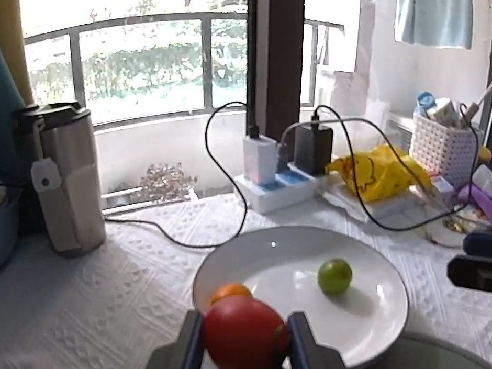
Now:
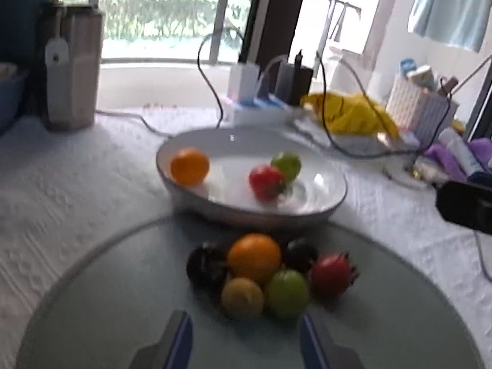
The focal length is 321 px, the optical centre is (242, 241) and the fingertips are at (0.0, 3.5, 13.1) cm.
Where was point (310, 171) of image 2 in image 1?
[366, 281]
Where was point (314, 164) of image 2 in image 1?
[364, 263]
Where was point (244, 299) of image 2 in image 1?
out of view
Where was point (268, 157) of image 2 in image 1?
[313, 261]
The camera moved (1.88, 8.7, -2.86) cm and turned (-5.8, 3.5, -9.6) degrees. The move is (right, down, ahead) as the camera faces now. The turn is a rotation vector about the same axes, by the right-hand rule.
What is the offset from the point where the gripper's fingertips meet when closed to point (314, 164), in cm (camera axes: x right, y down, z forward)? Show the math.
Same point in image 1: (364, 263)
Lens distortion: small
With the camera's turn undone = (364, 263) rotated by (5.8, -3.5, 9.6) degrees = (339, 248)
Disparity in y = 248 - 164 = 84 px
Pixels from centre = 248 - 241 = 7 px
Depth = (focal length * move down - pixels from centre * move ahead) / disparity = (321 * 8.7 - 7 * (-2.86)) / 84 = (2792.7 - (-20.02)) / 84 = 2812.72 / 84 = 33.5 cm
Right of the camera ~ 7.8 cm
Down from the camera ~ -8.4 cm
From the fingertips = (right, down, depth) - fingertips = (7.8, -8.4, 33.5) - (0.0, 3.5, 13.1) = (7.8, -11.9, 20.4) cm
If I closed now, would that point be between the fingertips? no
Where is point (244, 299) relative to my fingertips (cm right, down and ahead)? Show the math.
Same point in image 1: out of view, so can't triangulate
Depth by eye ~ 17.9 cm
Right of the camera = (x - centre x) * depth / focal length = (244 - 242) * 17.9 / 321 = 0.1 cm
Down from the camera = (y - centre y) * depth / focal length = (299 - 241) * 17.9 / 321 = 3.2 cm
From the fingertips = (right, down, depth) - fingertips = (0.1, 3.2, 17.9) - (0.0, 3.5, 13.1) = (0.1, -0.3, 4.8) cm
If I closed now, would that point be between the fingertips? no
